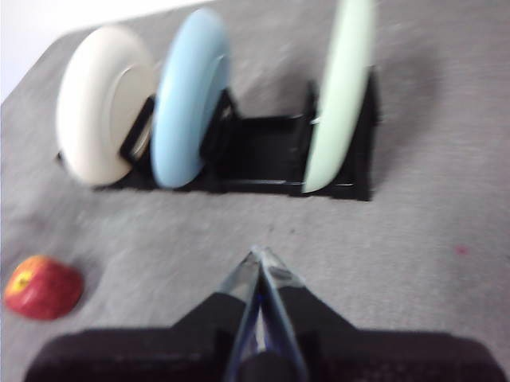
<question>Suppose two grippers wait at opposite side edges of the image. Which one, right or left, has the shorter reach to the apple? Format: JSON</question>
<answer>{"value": "left"}</answer>
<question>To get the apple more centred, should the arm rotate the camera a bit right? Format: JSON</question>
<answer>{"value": "no"}</answer>
